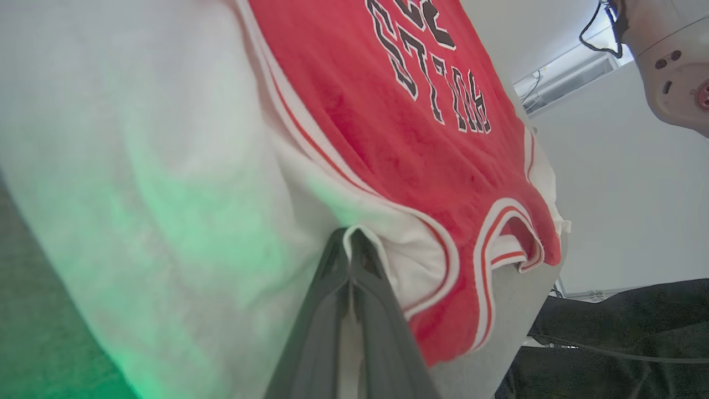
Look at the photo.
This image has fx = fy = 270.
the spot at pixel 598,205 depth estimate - 122.2cm
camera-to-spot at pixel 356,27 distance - 14.6cm
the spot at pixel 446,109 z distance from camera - 19.8cm
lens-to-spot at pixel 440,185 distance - 15.4cm
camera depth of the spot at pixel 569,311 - 76.3cm
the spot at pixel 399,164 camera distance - 13.7cm
